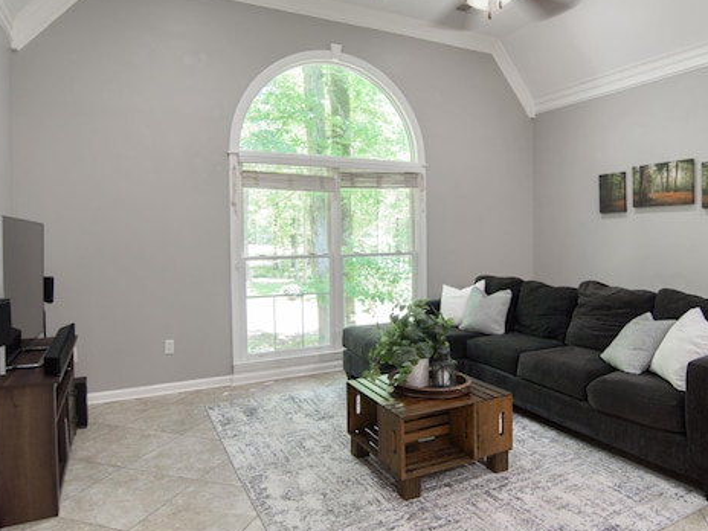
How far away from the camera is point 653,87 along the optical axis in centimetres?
466

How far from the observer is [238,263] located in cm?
468

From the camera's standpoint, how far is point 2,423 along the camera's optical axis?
2.54m

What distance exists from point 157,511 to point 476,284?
10.0 ft

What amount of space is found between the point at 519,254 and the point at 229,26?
13.0 feet

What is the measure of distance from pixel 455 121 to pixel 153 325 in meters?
3.65

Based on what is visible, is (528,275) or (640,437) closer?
(640,437)

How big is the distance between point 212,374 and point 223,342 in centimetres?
29

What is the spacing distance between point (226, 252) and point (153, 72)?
1.60 metres

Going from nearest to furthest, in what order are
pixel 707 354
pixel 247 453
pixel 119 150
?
pixel 707 354 → pixel 247 453 → pixel 119 150

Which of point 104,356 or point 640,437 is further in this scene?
point 104,356

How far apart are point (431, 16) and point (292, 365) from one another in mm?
3709

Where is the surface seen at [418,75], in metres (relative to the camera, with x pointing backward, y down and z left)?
(-5.32, -2.01, -0.69)

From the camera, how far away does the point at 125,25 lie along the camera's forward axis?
13.8 ft

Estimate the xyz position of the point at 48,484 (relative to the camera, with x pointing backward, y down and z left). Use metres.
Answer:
(-2.60, 1.03, 1.43)

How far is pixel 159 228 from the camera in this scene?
4.40 metres

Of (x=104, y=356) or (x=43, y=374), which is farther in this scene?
(x=104, y=356)

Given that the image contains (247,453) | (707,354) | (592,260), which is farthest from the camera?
(592,260)

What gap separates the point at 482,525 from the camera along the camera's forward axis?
2.34 meters

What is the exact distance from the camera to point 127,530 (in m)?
2.48

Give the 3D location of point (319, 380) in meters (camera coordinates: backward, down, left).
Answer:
(-4.77, 1.04, 0.30)

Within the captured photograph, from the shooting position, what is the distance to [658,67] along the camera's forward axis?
15.0ft

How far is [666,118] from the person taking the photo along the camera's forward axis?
15.0 feet
